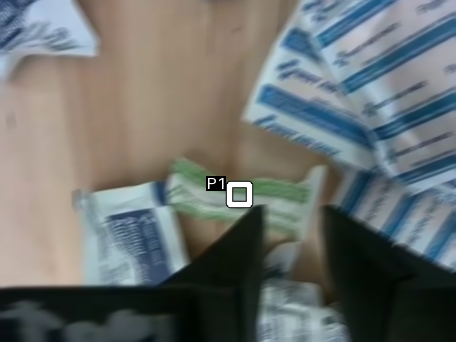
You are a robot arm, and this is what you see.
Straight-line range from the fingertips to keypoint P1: 2.5cm.
